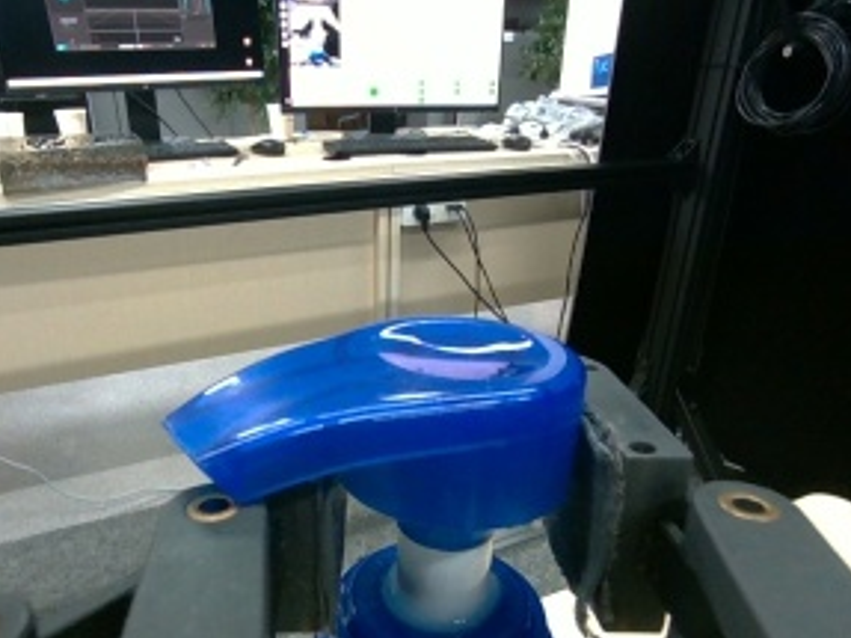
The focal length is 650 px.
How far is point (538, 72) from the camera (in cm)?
489.6
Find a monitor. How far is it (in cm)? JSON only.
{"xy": [381, 54], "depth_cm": 164.9}
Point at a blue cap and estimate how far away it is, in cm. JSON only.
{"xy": [422, 405], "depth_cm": 7.4}
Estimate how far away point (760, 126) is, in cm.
109.5
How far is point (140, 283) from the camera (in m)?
1.369
